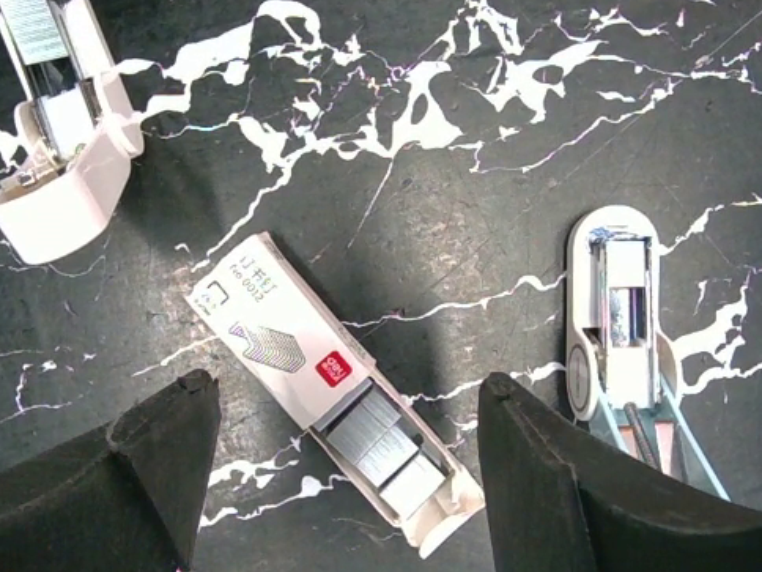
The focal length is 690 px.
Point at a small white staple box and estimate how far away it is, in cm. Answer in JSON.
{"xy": [268, 317], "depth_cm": 20.0}
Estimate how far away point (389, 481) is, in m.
0.22
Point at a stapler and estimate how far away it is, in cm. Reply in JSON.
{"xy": [625, 375], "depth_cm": 20.4}
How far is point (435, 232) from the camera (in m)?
0.22
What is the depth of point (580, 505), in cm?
7.6
